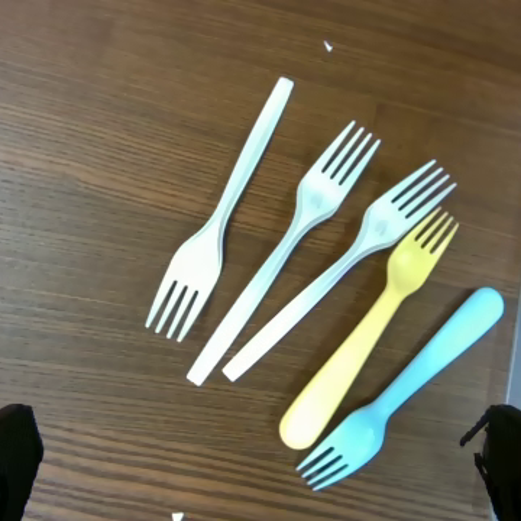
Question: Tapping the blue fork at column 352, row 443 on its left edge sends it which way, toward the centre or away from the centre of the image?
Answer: away from the centre

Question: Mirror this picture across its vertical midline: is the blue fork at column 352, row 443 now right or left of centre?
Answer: left

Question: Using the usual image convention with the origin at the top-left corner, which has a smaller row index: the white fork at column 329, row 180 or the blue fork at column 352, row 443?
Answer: the white fork

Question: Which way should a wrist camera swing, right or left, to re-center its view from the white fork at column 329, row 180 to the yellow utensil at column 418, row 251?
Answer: right

